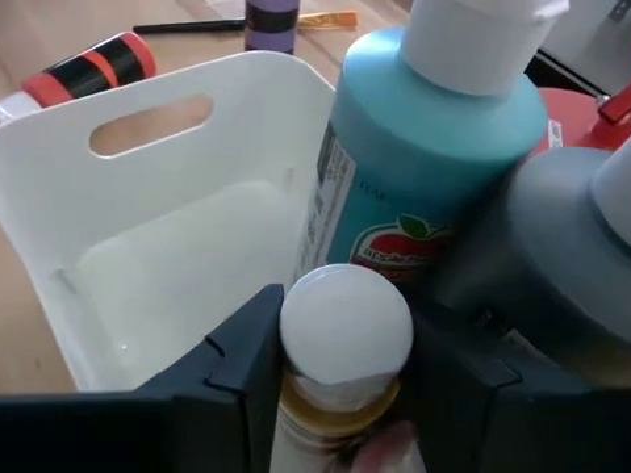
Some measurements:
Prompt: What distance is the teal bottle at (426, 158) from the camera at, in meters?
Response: 0.09 m.

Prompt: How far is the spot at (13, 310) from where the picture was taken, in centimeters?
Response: 19 cm.

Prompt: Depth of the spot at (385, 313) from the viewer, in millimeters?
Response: 85 mm.

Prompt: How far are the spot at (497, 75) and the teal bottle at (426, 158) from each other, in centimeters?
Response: 2 cm.

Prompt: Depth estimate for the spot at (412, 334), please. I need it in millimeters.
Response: 90 mm.

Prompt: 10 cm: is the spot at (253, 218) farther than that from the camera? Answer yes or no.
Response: Yes.

